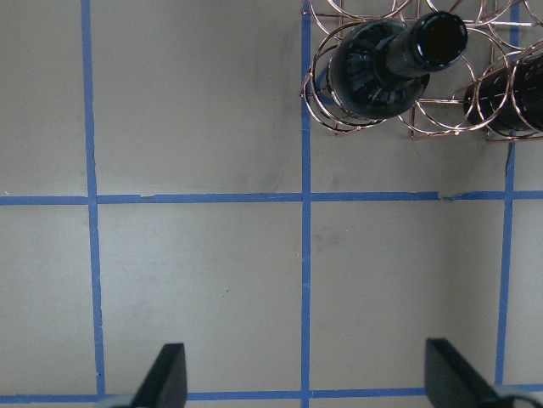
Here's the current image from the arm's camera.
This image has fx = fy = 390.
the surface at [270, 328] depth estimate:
466 mm
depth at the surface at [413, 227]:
459 mm
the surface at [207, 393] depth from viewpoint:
472 mm
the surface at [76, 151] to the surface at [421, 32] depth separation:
251 mm
